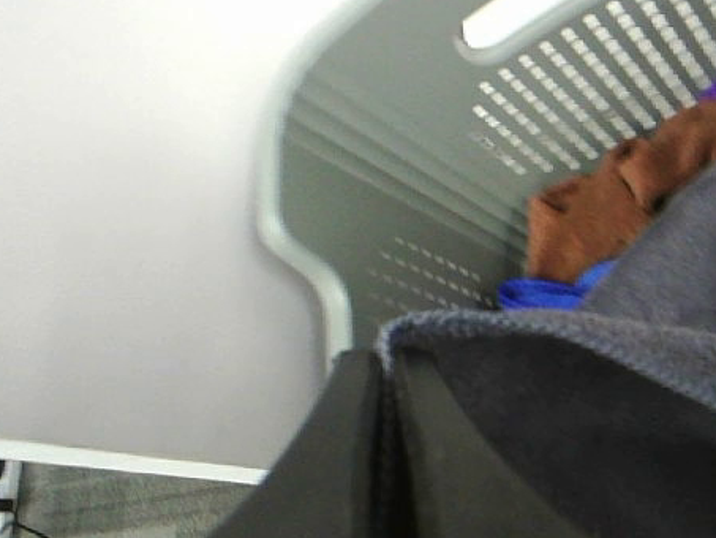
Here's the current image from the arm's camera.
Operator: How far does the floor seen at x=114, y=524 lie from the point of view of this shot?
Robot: 166.9 centimetres
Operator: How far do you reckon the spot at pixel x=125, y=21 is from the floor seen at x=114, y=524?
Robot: 155.6 centimetres
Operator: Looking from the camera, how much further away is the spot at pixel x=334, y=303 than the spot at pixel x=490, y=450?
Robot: 21.7 centimetres
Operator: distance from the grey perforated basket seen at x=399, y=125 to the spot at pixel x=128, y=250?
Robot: 13.2 centimetres
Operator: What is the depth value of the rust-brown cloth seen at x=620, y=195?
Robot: 32.9 centimetres
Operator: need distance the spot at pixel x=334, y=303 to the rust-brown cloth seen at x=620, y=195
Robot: 13.1 centimetres
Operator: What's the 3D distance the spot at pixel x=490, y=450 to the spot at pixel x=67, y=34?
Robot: 24.2 centimetres
